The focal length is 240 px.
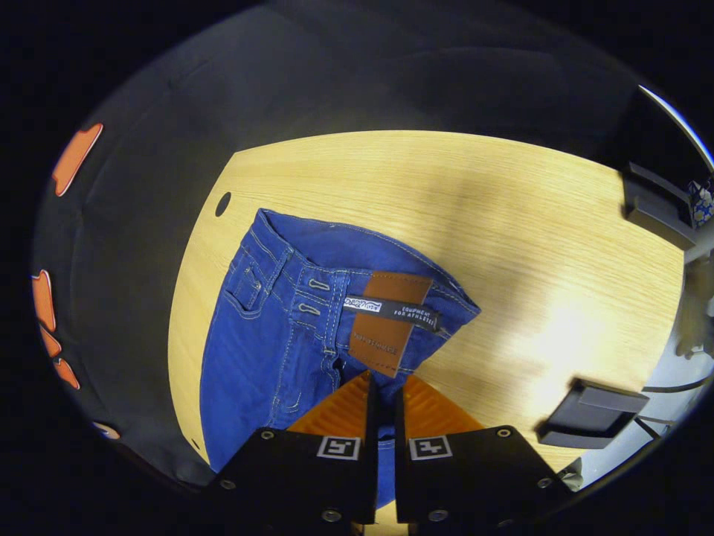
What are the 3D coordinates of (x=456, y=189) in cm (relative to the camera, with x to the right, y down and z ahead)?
(6.8, -6.3, 14.7)

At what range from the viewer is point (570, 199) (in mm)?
101

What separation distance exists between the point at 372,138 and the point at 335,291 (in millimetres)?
171

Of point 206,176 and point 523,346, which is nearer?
point 523,346

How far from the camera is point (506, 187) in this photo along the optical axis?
128 millimetres

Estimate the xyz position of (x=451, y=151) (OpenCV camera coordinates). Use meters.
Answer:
(0.071, -0.105, 0.156)

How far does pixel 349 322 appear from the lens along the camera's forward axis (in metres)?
0.14

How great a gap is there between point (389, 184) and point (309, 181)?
9.7 centimetres

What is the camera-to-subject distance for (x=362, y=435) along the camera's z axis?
0.223ft

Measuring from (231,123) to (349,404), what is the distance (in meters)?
0.53

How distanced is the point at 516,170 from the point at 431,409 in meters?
0.17

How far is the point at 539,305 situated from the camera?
10.4 cm

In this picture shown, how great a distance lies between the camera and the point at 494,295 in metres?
0.12

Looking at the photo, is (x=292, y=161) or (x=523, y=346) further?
(x=292, y=161)

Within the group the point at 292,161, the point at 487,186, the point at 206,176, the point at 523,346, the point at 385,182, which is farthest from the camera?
the point at 206,176

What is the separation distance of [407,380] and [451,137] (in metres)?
0.20

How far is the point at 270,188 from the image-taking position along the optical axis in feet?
0.89

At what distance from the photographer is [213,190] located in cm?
39.6

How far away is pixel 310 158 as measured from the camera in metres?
0.25

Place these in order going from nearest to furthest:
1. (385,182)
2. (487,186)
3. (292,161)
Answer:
(487,186), (385,182), (292,161)

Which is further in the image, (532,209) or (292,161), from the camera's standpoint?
(292,161)

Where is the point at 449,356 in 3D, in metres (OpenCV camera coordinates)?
(0.054, 0.060, 0.126)

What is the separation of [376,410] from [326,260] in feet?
0.39
